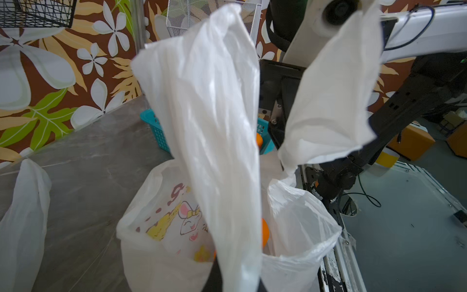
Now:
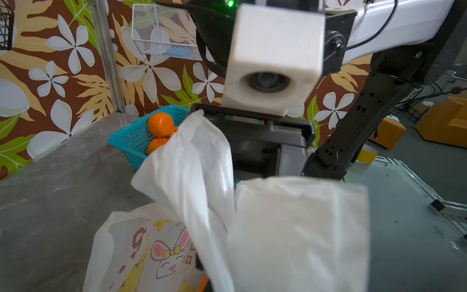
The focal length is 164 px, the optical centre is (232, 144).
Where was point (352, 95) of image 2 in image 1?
[377, 94]
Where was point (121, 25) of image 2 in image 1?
[155, 13]
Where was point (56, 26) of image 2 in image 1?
[101, 11]
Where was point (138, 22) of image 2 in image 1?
[171, 11]
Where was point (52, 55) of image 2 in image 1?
[96, 37]
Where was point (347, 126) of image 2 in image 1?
moved
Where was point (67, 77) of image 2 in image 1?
[106, 59]
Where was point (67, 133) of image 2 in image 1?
[102, 109]
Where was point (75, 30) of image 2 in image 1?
[116, 16]
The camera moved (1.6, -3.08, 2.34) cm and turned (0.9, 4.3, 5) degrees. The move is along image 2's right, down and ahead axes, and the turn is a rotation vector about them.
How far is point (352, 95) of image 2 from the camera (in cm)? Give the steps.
Match in image 1: (377, 94)
Lens distortion: small
With the camera's turn undone = (377, 94) rotated by (-0.9, -4.3, -5) degrees = (351, 89)
Parallax in y = 89 - 95 = -6 px, too small to triangulate
Depth by eye ≈ 59.5 cm
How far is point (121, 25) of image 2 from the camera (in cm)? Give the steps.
Match in image 1: (155, 13)
Lens distortion: small, but non-square pixels can throw off triangulation
Depth by eye ≈ 57.6 cm
